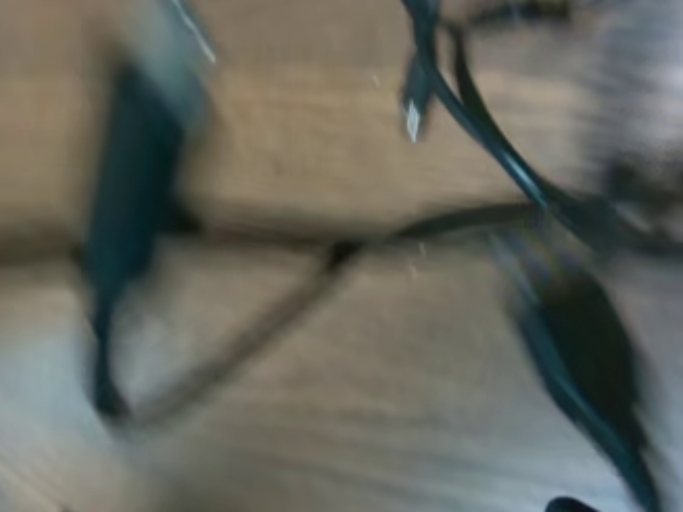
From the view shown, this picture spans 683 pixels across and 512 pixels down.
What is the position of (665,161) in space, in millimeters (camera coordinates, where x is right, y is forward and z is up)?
(118, 282, 35)

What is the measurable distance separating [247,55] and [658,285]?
0.232 meters

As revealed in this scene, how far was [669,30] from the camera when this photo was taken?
276 millimetres

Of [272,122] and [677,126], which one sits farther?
[272,122]

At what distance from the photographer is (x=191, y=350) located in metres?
0.434

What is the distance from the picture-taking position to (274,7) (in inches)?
14.40

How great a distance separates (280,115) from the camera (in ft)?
1.223

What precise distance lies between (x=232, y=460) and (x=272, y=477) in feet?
0.108

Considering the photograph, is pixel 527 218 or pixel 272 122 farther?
pixel 272 122

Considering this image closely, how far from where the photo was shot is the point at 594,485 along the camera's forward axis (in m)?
0.310

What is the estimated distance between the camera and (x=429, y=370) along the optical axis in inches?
13.57

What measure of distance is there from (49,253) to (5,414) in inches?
7.35

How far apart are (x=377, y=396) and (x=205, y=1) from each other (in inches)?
9.58

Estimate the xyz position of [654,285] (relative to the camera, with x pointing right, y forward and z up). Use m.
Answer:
(0.118, 0.288, -0.012)

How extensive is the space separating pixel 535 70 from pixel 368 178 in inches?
3.53

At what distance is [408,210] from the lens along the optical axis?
1.114ft

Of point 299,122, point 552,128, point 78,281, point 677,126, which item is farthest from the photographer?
point 78,281

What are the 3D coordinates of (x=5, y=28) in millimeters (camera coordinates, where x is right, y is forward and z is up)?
(-267, 506, 183)

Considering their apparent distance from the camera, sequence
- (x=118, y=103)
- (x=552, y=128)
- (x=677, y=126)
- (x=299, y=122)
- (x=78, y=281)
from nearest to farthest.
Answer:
(x=677, y=126) < (x=552, y=128) < (x=299, y=122) < (x=118, y=103) < (x=78, y=281)

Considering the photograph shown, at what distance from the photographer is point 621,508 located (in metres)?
0.305

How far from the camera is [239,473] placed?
16.70 inches

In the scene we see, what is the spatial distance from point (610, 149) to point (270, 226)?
174mm
